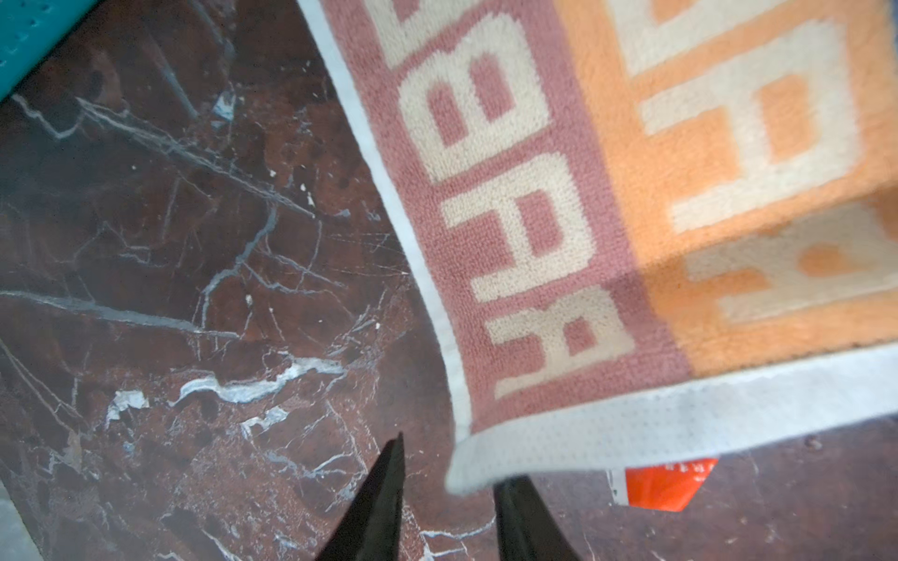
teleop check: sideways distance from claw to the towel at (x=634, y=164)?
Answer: Roughly 2.2 inches right for the towel at (x=634, y=164).
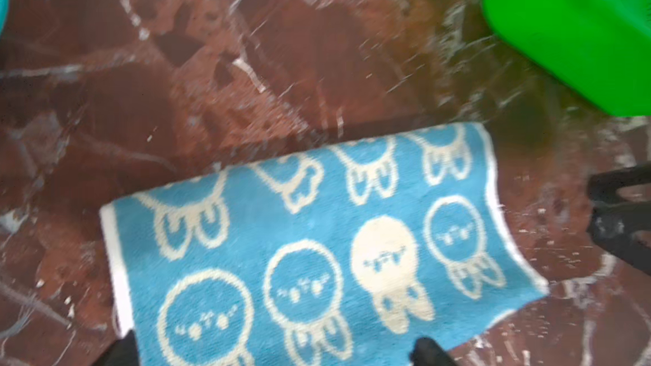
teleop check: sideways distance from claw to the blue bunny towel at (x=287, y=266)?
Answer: Roughly 0.4 inches right for the blue bunny towel at (x=287, y=266).
